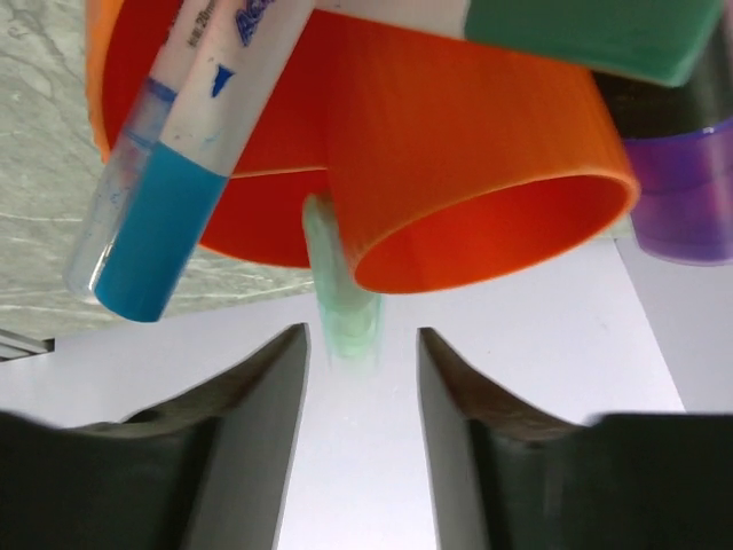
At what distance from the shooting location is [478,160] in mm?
72

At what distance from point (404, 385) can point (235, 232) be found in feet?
1.329

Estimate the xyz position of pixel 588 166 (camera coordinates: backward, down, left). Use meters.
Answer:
(-0.072, -0.017, -0.034)

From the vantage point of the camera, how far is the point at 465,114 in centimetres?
7.4

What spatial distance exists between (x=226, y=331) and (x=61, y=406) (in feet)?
0.611

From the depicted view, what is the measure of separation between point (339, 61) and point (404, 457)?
0.473m

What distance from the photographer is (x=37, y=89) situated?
0.175 metres

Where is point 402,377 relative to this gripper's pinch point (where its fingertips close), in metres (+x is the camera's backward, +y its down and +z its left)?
(-0.366, 0.101, -0.037)

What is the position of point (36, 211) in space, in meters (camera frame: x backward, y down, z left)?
(-0.250, -0.034, 0.190)

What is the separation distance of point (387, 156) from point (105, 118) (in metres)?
0.047

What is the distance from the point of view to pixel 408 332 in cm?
53.2

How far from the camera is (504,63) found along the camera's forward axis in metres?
0.074

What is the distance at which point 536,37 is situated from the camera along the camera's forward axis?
2.49 inches

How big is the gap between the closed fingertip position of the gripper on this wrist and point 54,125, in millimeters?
164

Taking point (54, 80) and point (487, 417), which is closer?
point (487, 417)

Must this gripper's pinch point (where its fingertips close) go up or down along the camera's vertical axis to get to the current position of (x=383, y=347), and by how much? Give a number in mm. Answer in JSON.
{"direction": "down", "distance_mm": 68}

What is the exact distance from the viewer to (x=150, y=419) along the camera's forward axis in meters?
0.066

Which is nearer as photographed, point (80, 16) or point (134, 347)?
point (80, 16)

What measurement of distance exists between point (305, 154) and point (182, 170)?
0.100 ft

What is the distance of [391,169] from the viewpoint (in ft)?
0.259

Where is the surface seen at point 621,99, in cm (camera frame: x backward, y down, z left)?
(-8.7, -3.4, -4.8)

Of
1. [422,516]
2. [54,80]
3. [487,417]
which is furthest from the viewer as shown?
[422,516]

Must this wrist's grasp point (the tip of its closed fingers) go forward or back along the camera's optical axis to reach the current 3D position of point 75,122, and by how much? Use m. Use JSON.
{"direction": "forward", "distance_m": 0.045}

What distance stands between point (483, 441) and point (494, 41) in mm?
56

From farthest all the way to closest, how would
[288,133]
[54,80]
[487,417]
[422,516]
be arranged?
[422,516] → [54,80] → [288,133] → [487,417]

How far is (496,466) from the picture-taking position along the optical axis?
5.0 centimetres

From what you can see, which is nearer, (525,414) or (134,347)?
(525,414)
